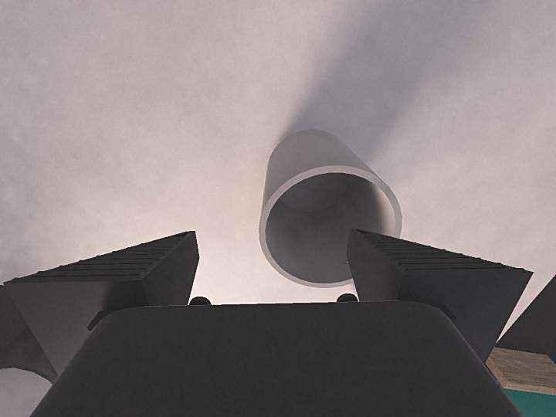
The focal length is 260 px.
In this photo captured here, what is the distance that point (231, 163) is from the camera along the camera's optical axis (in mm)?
192

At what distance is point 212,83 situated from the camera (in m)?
0.169

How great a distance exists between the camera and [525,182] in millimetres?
199

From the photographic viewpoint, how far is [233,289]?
0.247 m

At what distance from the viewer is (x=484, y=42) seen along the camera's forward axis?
0.519 feet

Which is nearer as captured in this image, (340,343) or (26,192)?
(340,343)

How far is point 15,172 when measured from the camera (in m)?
0.196

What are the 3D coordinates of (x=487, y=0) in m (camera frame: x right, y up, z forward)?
(0.121, 0.120, 0.149)

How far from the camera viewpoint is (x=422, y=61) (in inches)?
6.42

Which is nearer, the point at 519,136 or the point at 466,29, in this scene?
the point at 466,29

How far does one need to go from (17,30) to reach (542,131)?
0.347 metres

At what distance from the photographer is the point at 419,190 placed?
0.661 feet

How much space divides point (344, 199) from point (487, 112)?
0.365ft

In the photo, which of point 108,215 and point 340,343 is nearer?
point 340,343

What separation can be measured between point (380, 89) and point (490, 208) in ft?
0.443

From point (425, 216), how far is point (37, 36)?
0.293 metres

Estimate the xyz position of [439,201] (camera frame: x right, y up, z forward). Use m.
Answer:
(0.127, 0.006, 0.206)
